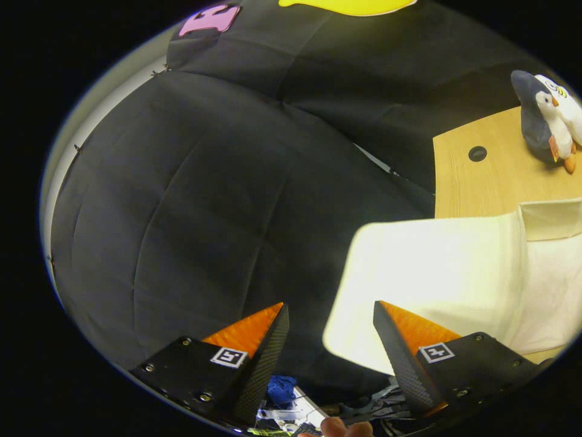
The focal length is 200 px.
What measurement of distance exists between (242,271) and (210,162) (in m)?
0.427

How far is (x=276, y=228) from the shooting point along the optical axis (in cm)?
66.3

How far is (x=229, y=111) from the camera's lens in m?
0.644

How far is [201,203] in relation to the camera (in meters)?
0.602

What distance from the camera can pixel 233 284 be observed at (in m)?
0.586

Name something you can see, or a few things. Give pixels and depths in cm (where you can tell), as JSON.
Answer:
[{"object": "wooden table", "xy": [482, 182], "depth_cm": 29.4}, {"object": "plush penguin", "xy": [546, 115]}, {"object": "storage box", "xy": [458, 267]}, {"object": "black cloth wall", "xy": [208, 200], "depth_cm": 61.0}]

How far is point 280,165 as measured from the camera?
27.09 inches

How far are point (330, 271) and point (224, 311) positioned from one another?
0.412 meters

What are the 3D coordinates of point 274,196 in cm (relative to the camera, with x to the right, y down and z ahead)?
(-5.7, -8.6, 67.7)

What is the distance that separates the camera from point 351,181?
758 mm

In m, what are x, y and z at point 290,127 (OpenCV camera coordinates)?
(-0.017, -0.404, 0.699)

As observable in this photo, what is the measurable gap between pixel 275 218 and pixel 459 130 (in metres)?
0.705

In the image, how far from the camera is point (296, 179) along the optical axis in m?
0.700

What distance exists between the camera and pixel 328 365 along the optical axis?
0.636m

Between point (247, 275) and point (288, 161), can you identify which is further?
point (288, 161)

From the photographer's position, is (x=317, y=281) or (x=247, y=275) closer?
(x=247, y=275)

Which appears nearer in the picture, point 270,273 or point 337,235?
point 270,273

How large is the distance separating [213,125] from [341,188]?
57.1 cm
